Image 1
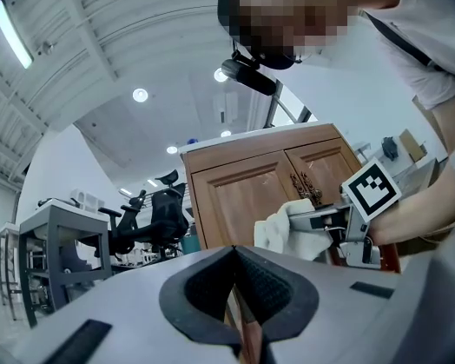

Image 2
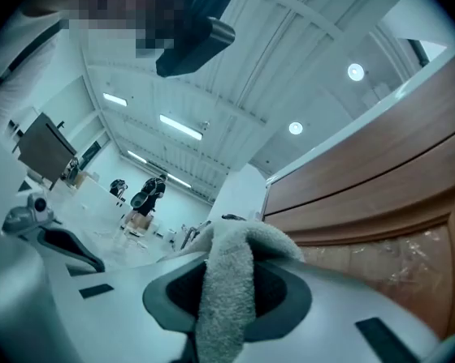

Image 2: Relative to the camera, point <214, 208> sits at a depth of 3.05 m.
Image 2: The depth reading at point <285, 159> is 6.22 m.
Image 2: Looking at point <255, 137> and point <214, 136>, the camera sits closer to point <255, 137>.
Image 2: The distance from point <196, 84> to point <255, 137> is 1.61 m.
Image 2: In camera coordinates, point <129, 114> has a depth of 3.35 m.
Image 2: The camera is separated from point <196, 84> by 2.08 m.
